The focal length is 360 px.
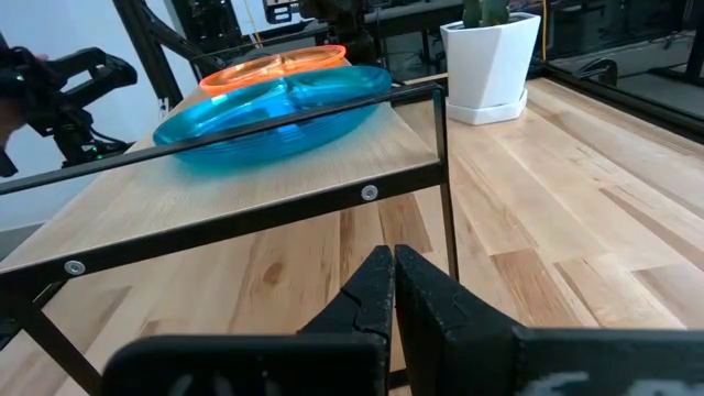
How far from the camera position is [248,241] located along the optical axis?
1.315ft

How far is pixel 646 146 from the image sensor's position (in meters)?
0.412

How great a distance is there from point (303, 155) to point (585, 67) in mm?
612

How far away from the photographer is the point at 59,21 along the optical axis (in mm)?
2155

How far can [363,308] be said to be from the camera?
6.6 centimetres

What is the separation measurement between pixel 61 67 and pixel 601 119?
0.973 metres

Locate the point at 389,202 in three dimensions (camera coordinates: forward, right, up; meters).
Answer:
(0.414, 0.036, -0.005)

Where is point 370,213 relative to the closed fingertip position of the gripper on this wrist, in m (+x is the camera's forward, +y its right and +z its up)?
(0.293, 0.002, 0.001)

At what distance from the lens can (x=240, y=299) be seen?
32.2 cm

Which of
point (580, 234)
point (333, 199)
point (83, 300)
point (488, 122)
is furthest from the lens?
point (488, 122)

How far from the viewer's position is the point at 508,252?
1.015 feet

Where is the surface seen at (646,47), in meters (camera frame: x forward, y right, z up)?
(3.562, 2.885, 1.512)

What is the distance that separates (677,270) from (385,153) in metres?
0.249

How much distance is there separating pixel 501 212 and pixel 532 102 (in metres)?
0.330

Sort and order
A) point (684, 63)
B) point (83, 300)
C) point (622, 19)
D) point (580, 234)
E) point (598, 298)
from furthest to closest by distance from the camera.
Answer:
1. point (622, 19)
2. point (684, 63)
3. point (83, 300)
4. point (580, 234)
5. point (598, 298)

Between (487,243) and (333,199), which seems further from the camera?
(487,243)

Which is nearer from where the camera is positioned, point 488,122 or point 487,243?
point 487,243

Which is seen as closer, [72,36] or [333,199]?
[333,199]

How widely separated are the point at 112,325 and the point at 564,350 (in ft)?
1.283

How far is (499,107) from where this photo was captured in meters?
0.543

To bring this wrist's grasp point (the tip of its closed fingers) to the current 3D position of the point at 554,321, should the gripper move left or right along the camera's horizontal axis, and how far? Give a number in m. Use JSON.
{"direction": "right", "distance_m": 0.124}

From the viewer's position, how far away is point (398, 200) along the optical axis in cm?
41.6

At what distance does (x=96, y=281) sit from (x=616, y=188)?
557 mm

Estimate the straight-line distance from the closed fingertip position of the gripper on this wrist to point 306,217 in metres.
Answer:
0.059

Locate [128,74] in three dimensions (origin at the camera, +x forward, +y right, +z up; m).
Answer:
(0.866, -0.563, 0.303)

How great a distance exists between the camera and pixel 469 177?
430 mm

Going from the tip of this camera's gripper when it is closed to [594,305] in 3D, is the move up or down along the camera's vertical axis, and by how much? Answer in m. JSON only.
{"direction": "down", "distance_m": 0.056}
